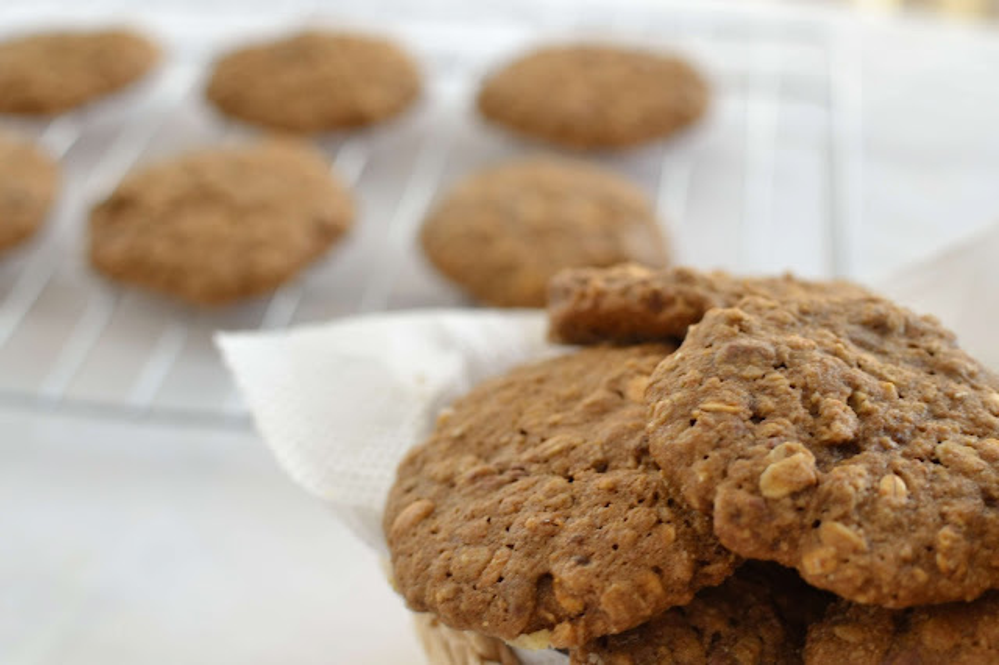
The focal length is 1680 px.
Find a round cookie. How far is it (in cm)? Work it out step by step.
Pixel: (547, 508)
Endpoints: (391, 545), (662, 483)
Size in the image = sqrt((662 - 391)**2 + (545 - 483)**2) = 278 px
Actual size ~ 5.8 cm
Depth = focal length * actual size / size in the image = 1680 * 5.8 / 278 = 35.1 cm
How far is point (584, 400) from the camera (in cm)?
37.7
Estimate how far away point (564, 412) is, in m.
0.378
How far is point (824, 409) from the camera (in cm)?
33.3
